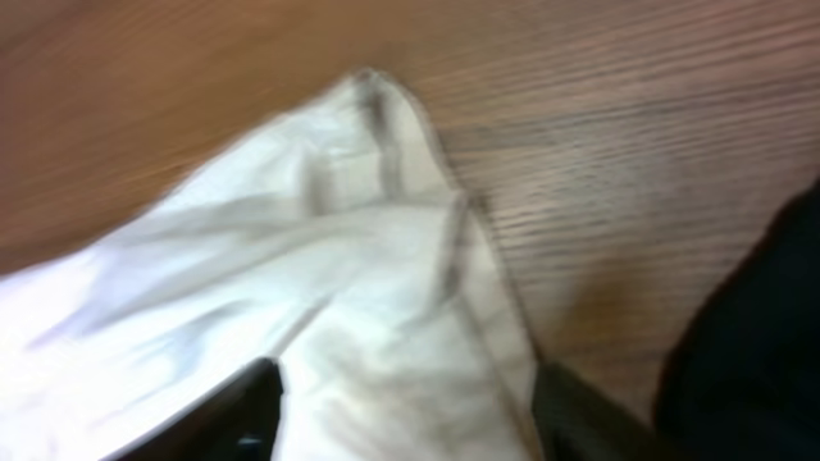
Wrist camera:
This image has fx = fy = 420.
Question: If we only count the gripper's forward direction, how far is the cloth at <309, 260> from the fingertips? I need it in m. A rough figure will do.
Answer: The cloth at <309, 260>: 0.11 m.

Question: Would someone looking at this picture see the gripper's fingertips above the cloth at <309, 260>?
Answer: No.

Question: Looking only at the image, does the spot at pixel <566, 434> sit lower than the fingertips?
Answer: Yes.

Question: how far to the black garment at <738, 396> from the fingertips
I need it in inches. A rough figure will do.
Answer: Approximately 4 in.

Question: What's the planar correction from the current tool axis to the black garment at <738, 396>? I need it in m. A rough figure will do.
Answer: It's 0.10 m right and 0.03 m down in the gripper's frame.

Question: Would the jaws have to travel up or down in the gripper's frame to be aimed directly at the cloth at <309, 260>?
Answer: To aim directly at the cloth at <309, 260>, the end effector must shift, in its own frame, down.

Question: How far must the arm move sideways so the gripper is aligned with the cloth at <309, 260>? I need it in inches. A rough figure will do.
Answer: Estimate: 2 in left.

